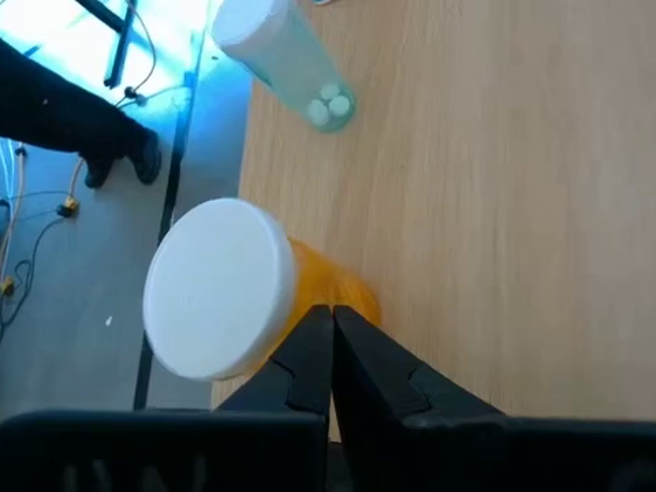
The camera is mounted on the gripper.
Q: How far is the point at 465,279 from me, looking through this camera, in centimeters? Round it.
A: about 14 cm
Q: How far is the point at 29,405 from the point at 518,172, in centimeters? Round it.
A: about 243 cm
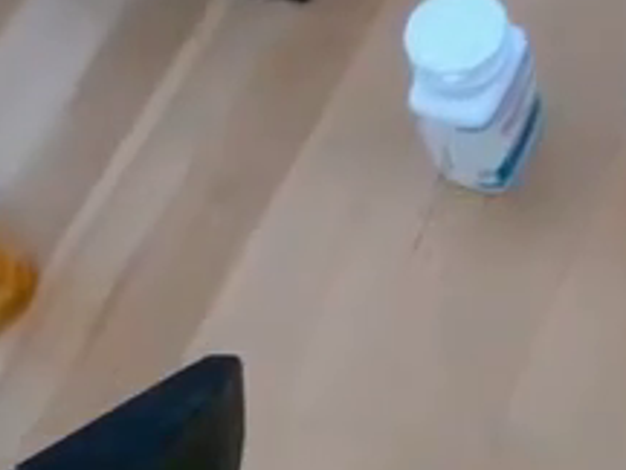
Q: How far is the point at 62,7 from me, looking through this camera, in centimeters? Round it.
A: about 55 cm
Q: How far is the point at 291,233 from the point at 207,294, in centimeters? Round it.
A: about 5 cm
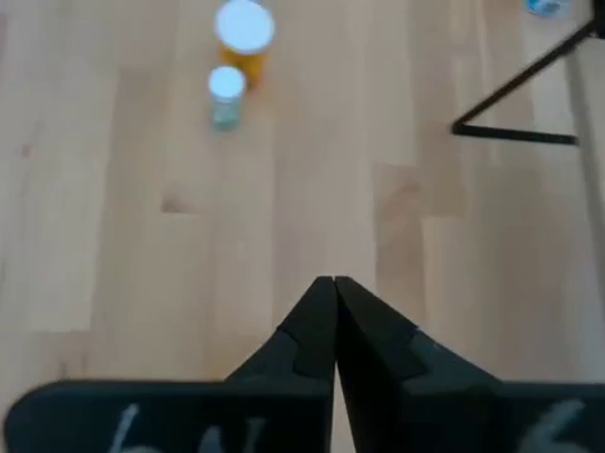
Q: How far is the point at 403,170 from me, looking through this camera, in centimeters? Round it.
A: about 39 cm
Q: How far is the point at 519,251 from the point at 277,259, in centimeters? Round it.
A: about 24 cm
